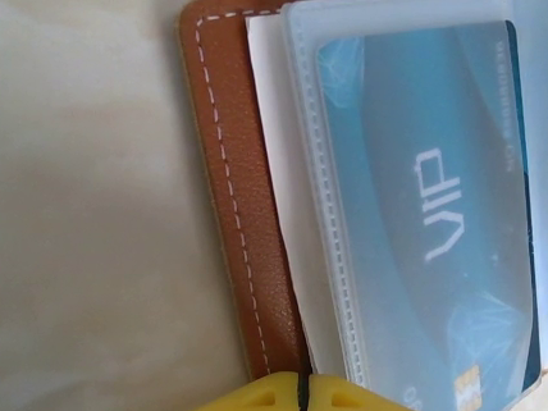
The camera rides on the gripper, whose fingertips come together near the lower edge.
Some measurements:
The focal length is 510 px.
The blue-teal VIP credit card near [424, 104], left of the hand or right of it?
right
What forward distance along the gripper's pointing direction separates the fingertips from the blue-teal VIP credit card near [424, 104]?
2.1 cm
